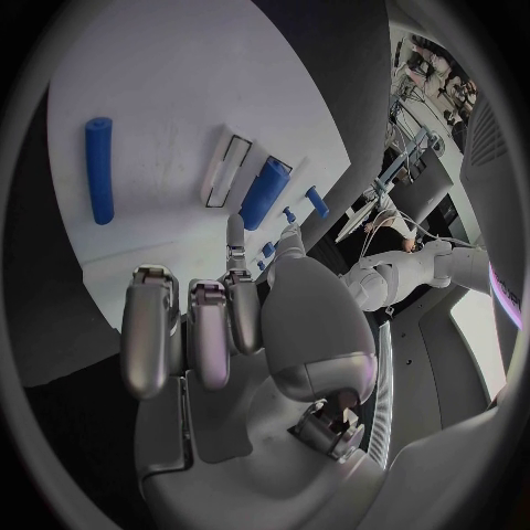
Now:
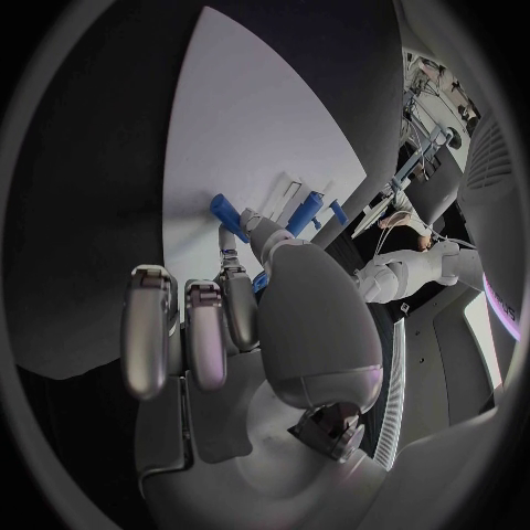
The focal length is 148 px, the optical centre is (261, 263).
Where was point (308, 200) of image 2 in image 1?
[266, 170]
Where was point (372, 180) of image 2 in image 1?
[356, 173]
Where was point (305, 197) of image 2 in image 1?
[260, 165]
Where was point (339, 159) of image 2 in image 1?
[314, 125]
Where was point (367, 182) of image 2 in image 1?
[350, 174]
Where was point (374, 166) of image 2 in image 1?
[359, 151]
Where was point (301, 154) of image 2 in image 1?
[250, 99]
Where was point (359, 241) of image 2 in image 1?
[343, 245]
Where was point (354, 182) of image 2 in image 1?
[337, 171]
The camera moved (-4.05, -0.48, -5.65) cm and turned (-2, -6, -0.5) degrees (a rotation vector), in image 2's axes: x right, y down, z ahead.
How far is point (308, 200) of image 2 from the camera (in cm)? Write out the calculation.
Same point in image 1: (266, 170)
Lens distortion: too large to triangulate
Depth ≈ 16.7 cm
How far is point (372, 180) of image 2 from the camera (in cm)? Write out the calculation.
Same point in image 1: (356, 173)
Lens distortion: too large to triangulate
Depth ≈ 34.8 cm
